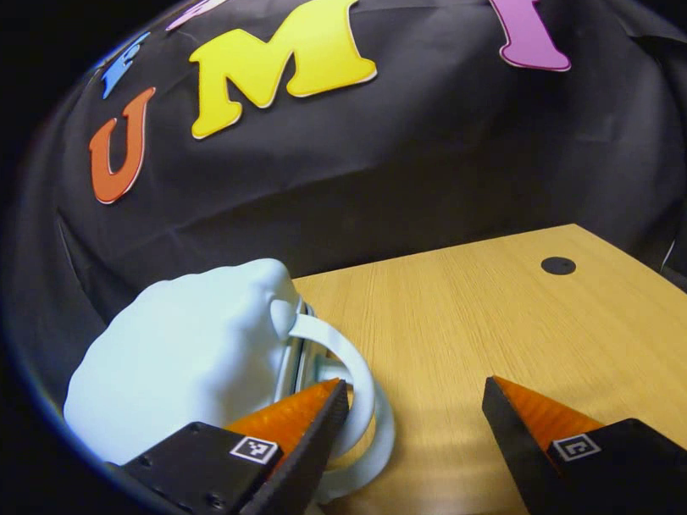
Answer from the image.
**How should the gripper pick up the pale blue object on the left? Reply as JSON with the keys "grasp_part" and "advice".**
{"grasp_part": "handle", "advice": "Close the fingers around the curved handle and lift slowly, keeping it steady."}

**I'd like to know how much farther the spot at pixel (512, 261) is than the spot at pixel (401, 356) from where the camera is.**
Approx. 8.2 cm

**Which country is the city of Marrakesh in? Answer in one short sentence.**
Marrakesh is in Morocco.

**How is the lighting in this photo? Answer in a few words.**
Bright in the middle, dark at the left edge

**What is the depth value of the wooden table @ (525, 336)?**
Approx. 21.4 cm

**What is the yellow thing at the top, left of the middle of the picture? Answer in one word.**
Letter

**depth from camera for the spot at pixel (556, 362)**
Approx. 17.0 cm

